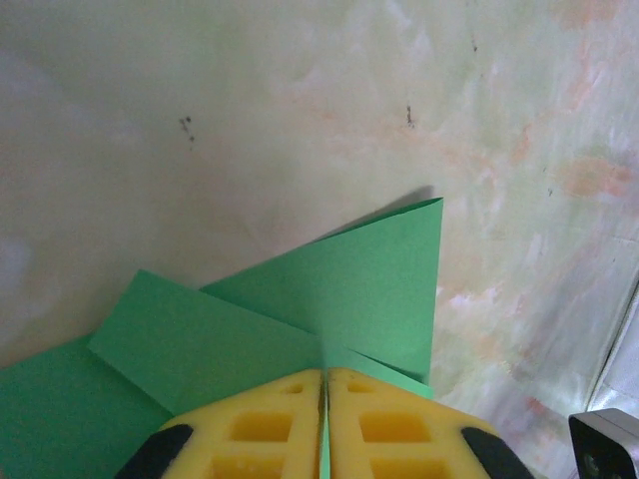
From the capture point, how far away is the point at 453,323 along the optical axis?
5.32 inches

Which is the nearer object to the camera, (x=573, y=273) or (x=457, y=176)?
(x=457, y=176)

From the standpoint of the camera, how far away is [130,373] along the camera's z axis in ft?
0.20

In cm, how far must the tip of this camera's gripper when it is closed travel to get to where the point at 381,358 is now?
1.8

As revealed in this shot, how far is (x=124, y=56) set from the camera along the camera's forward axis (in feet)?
0.16

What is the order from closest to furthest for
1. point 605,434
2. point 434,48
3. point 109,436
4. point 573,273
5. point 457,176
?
1. point 109,436
2. point 434,48
3. point 457,176
4. point 605,434
5. point 573,273

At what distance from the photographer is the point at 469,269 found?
13.2 centimetres

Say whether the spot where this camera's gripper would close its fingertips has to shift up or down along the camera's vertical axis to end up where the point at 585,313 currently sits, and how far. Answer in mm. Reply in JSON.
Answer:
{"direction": "down", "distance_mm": 24}

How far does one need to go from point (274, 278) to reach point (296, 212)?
1.3 cm

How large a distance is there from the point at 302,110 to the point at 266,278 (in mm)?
32

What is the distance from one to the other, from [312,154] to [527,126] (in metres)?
0.10

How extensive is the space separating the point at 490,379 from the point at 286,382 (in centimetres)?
13.3

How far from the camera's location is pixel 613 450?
0.17 metres

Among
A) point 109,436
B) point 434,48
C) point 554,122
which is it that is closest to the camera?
point 109,436

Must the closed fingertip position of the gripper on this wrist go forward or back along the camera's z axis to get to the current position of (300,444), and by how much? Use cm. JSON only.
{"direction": "back", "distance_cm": 3.7}

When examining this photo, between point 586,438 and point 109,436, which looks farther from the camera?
point 586,438

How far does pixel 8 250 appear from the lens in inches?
1.85

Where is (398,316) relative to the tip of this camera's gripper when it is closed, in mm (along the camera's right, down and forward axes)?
(20, -9, 9)

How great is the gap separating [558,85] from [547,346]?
0.515 ft

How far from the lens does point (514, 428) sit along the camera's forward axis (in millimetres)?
232

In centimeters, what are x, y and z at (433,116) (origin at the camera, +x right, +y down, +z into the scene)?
(2.8, -3.0, 9.6)

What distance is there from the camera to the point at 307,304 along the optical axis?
0.268 feet

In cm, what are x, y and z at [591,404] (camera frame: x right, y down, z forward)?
(28.1, 17.1, 40.1)

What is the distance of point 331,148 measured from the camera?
7.7 centimetres

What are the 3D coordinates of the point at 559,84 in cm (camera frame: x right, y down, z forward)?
(8.7, -5.6, 14.1)

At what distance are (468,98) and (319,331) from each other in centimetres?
7.3
